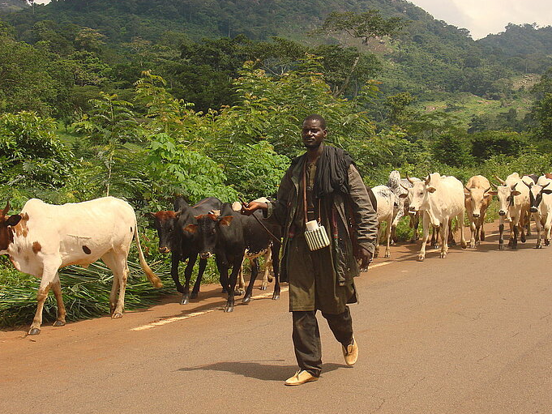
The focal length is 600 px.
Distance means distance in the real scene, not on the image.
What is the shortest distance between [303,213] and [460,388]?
1.88m

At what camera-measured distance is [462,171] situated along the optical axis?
27909 millimetres

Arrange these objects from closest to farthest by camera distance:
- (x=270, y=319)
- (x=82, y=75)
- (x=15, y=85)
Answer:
(x=270, y=319), (x=15, y=85), (x=82, y=75)

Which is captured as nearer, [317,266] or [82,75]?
[317,266]

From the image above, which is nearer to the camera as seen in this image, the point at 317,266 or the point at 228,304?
the point at 317,266

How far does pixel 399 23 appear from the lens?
5065 centimetres

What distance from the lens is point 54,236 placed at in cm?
735

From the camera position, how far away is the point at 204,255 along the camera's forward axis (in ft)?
26.7

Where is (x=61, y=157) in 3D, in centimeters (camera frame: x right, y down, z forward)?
(-417, -96, 1174)

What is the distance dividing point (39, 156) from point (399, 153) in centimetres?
1914

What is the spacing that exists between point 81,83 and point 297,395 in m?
54.7

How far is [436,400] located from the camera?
4547mm

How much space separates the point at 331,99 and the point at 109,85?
3606 cm

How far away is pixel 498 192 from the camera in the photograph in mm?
14147

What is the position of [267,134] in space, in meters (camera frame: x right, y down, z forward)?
(-0.23, -1.88, 15.55)

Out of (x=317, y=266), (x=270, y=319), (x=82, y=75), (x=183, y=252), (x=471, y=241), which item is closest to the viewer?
(x=317, y=266)

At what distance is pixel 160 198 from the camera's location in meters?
11.0

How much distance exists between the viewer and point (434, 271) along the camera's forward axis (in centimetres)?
1094

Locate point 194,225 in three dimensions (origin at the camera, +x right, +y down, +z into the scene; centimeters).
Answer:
(-116, 26, 857)

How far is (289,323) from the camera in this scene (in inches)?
286

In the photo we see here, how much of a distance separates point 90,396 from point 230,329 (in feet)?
8.14

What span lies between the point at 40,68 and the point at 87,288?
41.7m

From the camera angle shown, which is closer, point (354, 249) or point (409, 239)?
point (354, 249)
